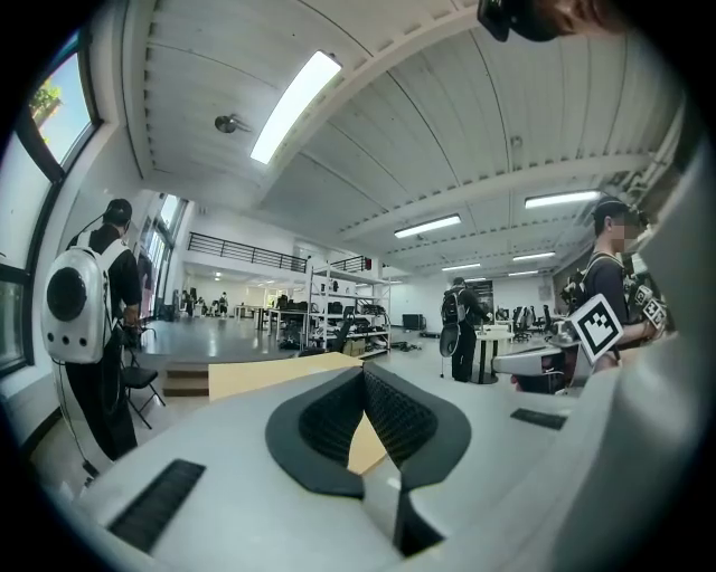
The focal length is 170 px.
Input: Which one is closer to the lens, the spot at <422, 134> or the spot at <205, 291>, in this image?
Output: spot at <422, 134>
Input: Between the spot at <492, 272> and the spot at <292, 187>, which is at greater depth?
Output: spot at <492, 272>
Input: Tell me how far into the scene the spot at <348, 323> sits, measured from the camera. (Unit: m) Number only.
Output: 2.09
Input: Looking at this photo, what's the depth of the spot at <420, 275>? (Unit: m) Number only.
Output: 5.40
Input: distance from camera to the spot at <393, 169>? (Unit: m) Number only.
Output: 1.81
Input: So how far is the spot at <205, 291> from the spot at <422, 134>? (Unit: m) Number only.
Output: 6.39
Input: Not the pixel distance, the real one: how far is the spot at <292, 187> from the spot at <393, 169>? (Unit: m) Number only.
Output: 1.41
